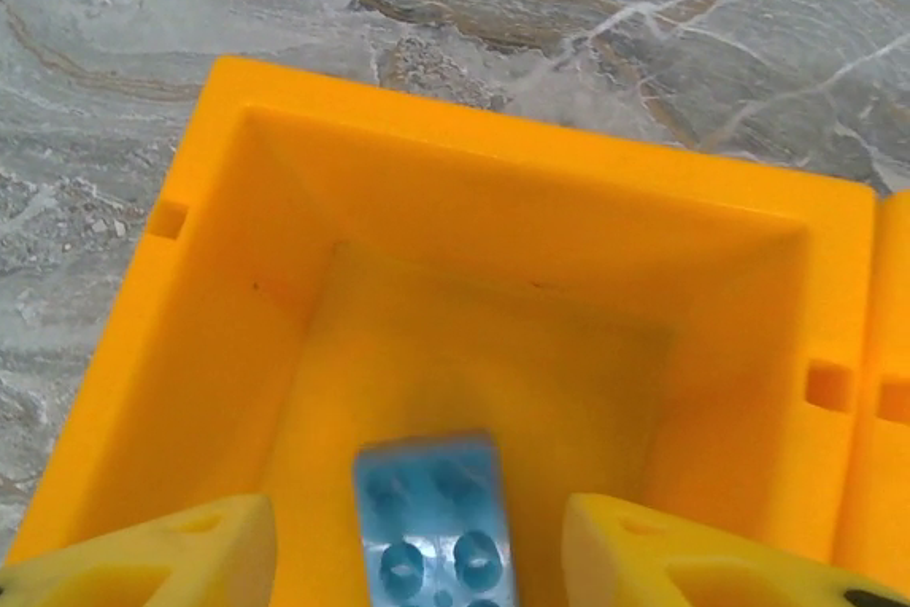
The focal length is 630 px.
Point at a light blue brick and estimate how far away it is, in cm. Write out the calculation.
Pixel: (434, 549)
Opposite edges: (365, 571), (512, 552)
Size in the image = sqrt((512 - 365)^2 + (571 - 552)^2) = 148 px
Physical size: about 3.4 cm
Depth = focal length * physical size / size in the image = 630 * 3.4 / 148 = 14.5 cm
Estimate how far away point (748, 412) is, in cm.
10.8
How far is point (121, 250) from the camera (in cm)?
20.1
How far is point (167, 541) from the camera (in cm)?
7.4
